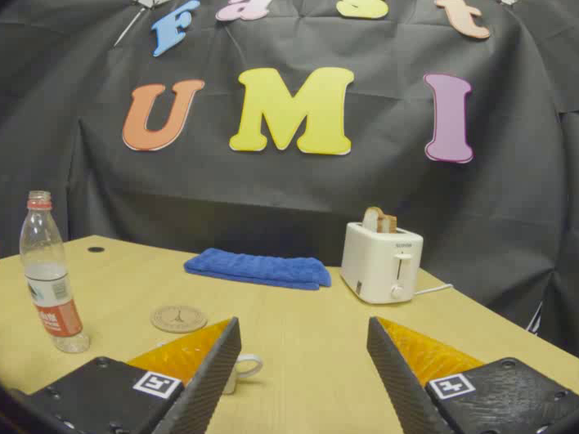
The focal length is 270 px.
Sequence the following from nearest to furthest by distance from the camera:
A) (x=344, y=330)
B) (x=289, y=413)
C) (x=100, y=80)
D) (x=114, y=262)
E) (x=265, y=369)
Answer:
(x=289, y=413) → (x=265, y=369) → (x=344, y=330) → (x=114, y=262) → (x=100, y=80)

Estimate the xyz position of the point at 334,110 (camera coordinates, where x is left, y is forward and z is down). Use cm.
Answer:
(-12.6, 72.6, -35.3)

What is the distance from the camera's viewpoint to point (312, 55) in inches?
28.94

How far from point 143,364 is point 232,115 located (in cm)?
84.6

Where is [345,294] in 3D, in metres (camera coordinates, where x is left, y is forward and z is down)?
(-0.127, 0.585, 0.200)

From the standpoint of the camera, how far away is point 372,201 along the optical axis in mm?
730

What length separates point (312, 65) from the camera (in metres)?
0.73

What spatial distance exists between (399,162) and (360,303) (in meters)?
0.45

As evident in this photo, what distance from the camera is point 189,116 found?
82.0cm

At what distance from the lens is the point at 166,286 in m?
0.53

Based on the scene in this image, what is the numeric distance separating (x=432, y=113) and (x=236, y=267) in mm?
735

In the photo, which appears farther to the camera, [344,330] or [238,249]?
[238,249]

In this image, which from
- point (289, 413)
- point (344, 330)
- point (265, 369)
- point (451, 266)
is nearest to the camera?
point (289, 413)

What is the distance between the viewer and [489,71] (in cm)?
58.7

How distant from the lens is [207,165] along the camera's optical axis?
806 mm

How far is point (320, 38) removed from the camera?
72.9cm

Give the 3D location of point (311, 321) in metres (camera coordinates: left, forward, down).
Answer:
(-0.039, 0.447, 0.211)

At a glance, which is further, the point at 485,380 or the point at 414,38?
the point at 414,38

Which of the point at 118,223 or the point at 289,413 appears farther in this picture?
the point at 118,223

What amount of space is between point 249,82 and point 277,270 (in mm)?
668

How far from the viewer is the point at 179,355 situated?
0.10 m

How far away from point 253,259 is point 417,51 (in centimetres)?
92.5

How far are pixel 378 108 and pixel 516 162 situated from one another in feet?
1.61
